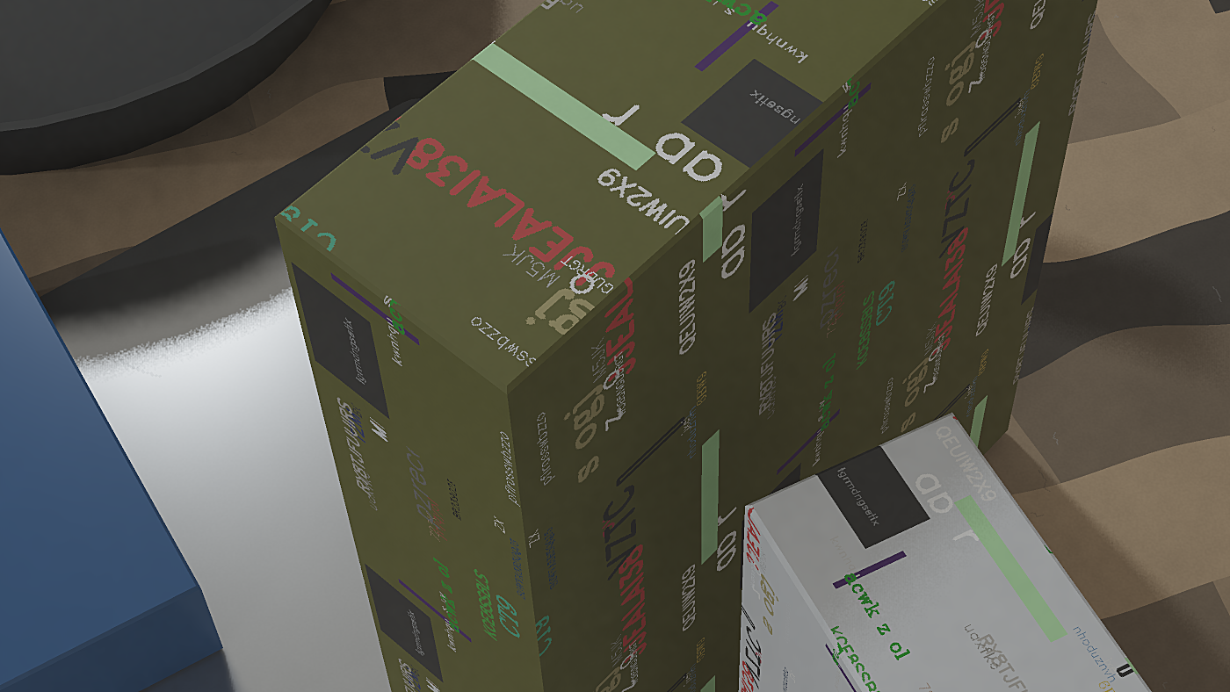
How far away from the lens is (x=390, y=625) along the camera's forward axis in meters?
0.472

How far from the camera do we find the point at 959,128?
42.9 centimetres

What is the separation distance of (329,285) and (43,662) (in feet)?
0.611

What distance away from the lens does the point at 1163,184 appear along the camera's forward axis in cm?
62.4

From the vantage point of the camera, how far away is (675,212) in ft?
1.189

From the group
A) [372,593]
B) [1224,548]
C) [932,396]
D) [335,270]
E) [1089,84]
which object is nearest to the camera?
[335,270]

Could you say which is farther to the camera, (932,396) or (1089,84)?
(1089,84)

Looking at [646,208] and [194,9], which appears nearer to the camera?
[646,208]

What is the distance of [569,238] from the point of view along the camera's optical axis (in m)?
0.360

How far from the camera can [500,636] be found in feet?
1.390

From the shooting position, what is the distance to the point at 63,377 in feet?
1.830

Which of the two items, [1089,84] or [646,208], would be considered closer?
[646,208]

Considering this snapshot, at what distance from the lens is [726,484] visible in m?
0.440

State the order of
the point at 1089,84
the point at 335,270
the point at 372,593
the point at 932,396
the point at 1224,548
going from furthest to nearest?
the point at 1089,84 → the point at 1224,548 → the point at 932,396 → the point at 372,593 → the point at 335,270

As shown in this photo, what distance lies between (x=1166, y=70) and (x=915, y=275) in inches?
8.91

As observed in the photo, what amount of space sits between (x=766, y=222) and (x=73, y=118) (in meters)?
0.271

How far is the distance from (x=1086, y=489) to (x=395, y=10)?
10.00 inches

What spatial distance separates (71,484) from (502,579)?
17.7 cm

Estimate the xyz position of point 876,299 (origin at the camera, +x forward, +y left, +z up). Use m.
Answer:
(0.446, -0.052, 0.009)

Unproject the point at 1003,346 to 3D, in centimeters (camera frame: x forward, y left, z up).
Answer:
(53.2, -9.3, 0.0)

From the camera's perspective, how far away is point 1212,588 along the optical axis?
1.805 feet

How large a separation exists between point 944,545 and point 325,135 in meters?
0.331

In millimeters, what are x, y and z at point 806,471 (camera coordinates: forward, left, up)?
(472, -41, -27)
